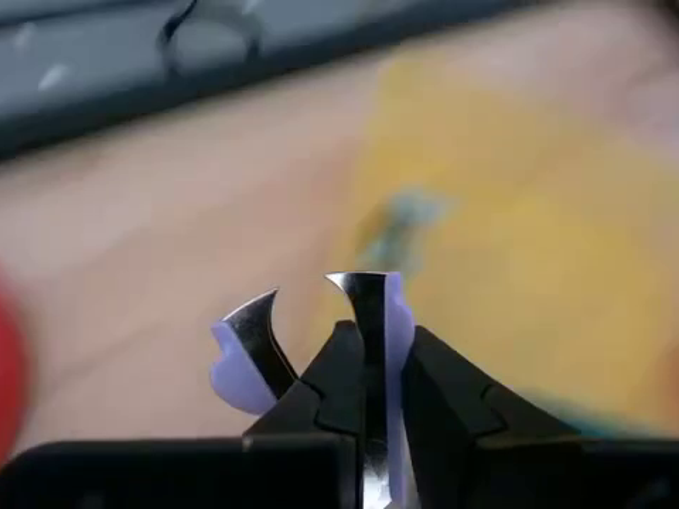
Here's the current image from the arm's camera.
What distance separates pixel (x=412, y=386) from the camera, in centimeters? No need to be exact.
Approximately 8 cm
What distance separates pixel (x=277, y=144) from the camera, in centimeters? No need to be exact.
Approximately 28 cm
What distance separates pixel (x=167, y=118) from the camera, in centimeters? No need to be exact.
Approximately 27 cm
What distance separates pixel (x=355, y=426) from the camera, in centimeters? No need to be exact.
Approximately 6 cm
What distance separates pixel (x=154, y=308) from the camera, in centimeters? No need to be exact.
Approximately 22 cm
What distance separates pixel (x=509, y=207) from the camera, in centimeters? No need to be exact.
Approximately 31 cm
